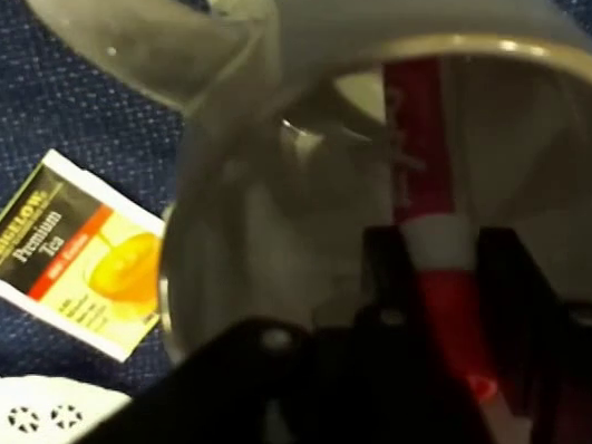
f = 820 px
the red-pink marker at (419, 145) depth estimate (mm)	170
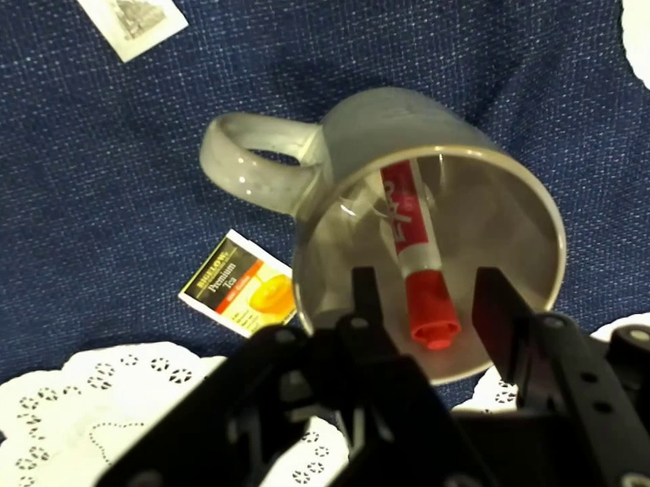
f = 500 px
the spot at pixel (563, 410) depth estimate (mm)	89
